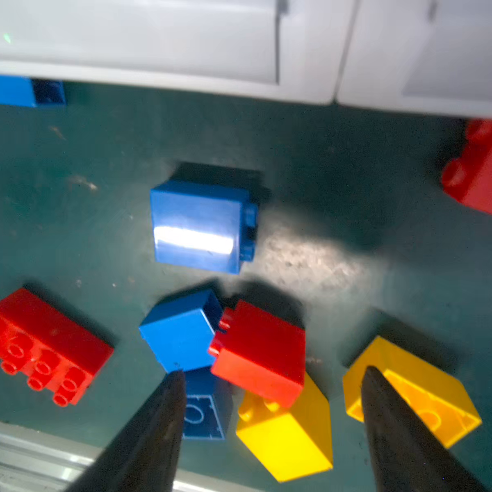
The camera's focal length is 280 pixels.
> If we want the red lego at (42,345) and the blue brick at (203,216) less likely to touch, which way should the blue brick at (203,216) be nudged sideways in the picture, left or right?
right
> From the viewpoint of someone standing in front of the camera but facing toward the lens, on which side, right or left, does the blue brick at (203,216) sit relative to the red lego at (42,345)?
left
